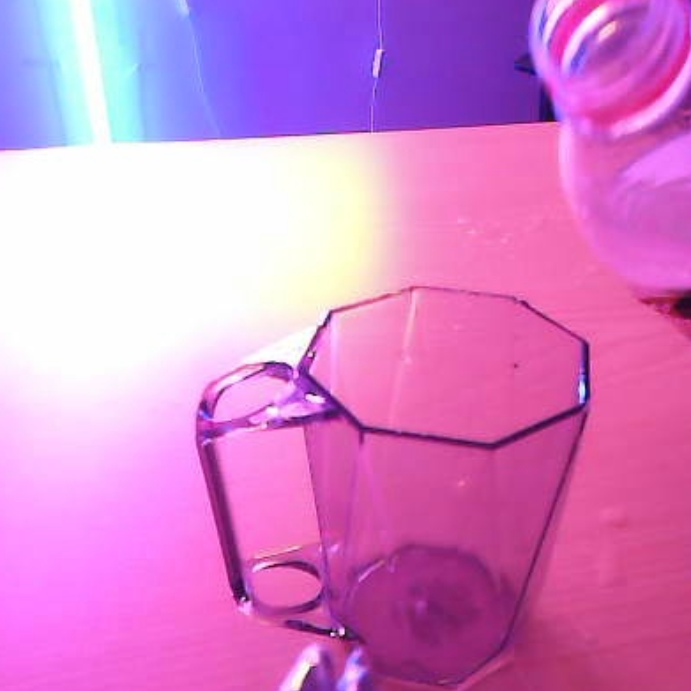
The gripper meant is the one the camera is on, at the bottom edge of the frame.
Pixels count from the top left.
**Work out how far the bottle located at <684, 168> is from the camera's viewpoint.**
Roughly 195 mm from the viewpoint.

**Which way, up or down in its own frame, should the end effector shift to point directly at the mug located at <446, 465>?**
It's down in the gripper's frame.

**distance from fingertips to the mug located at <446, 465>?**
Something like 96 mm.

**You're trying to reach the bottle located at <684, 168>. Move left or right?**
For the bottle located at <684, 168>, it's right.

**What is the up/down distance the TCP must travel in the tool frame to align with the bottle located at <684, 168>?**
Around 26 mm up, I think.

